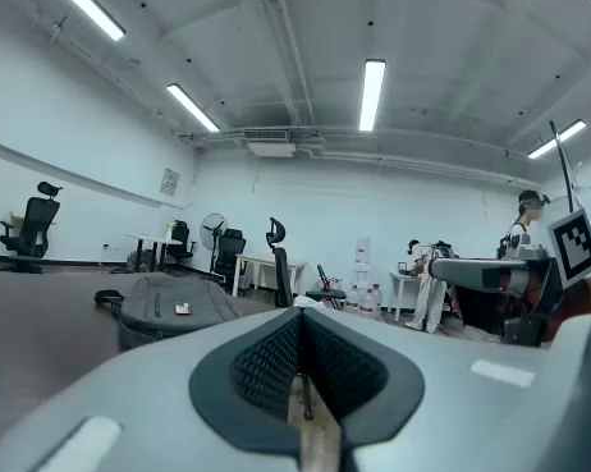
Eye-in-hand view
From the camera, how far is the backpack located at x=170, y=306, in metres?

0.5 metres.

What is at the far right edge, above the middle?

A black-and-white square marker.

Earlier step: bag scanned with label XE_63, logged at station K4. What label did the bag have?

XE_63

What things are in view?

A gripper, a grey backpack, office chairs, tables, a fan, water jugs, ceiling lights, people and a square marker.

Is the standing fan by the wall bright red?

No, it's grey.

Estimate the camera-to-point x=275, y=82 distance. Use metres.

Close to 2.4 metres.

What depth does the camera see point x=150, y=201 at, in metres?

Roughly 3.4 metres from the viewpoint.

